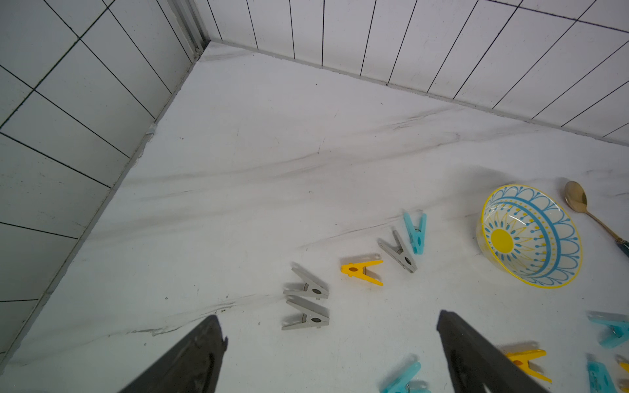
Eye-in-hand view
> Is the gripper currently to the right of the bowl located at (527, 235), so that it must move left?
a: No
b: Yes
a
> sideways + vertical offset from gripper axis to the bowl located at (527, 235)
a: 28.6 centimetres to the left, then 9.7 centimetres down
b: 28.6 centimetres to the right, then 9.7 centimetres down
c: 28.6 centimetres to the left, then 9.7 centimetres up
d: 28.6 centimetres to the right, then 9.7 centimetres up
b
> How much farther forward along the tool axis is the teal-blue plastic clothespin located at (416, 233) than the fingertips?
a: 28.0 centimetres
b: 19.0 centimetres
b
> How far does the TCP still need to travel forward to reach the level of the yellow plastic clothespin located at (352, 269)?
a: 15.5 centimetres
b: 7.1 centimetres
a
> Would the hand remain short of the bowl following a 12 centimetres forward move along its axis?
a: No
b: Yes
b
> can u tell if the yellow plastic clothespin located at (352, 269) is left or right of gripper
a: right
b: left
a
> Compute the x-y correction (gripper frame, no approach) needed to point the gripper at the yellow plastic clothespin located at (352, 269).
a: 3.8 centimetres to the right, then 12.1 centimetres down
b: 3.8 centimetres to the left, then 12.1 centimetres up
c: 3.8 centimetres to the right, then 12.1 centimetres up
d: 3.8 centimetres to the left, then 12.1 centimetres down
a
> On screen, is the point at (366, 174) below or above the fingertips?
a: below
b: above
b
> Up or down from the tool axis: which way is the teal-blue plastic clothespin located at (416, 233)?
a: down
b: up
a
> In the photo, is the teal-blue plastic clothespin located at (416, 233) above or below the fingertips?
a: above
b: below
a
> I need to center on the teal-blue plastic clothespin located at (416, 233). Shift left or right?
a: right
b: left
a
